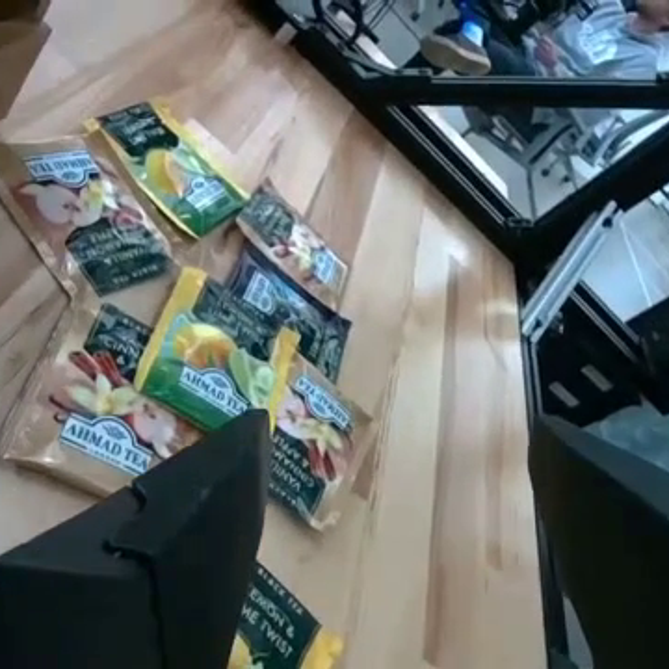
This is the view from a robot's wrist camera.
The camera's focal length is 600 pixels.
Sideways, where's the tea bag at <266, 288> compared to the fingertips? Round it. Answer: left by 0.06 m
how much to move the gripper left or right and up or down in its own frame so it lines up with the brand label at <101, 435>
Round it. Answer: left by 0.10 m / down by 0.05 m
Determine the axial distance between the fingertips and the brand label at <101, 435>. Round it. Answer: around 0.09 m
